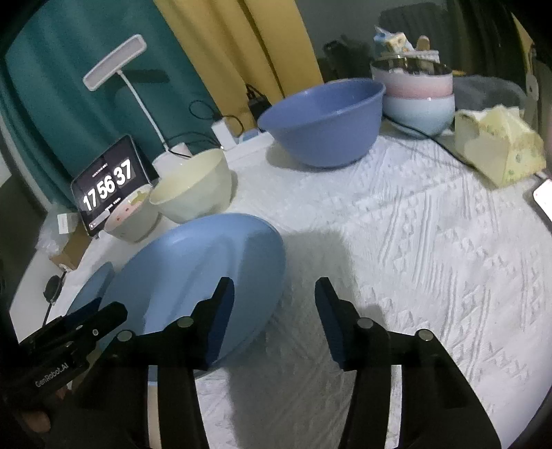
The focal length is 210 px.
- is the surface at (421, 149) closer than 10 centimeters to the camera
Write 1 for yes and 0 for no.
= 0
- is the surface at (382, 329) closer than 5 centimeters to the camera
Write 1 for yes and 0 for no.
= 0
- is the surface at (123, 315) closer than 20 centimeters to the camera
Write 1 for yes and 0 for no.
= 1
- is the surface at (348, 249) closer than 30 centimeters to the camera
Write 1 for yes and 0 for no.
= 1
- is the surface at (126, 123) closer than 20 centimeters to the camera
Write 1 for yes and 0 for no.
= 0
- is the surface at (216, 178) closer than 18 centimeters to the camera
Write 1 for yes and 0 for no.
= 0
